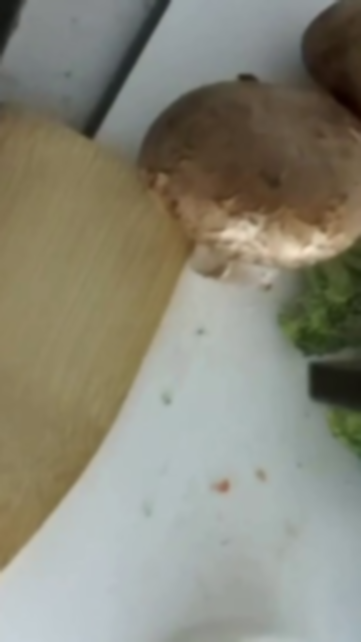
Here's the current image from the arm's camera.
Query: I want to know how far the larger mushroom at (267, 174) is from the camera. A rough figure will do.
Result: around 18 centimetres
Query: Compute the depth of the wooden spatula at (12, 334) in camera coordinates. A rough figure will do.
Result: around 20 centimetres
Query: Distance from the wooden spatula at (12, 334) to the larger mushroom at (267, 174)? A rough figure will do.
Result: around 7 centimetres
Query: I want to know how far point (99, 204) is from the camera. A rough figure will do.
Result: around 21 centimetres
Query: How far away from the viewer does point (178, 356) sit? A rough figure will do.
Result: around 22 centimetres
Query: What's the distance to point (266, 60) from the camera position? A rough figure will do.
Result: around 24 centimetres
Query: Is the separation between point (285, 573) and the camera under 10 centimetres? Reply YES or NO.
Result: NO
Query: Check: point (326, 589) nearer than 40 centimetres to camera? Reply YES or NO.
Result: YES
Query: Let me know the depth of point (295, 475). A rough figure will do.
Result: around 24 centimetres
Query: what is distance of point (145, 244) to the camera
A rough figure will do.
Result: around 22 centimetres
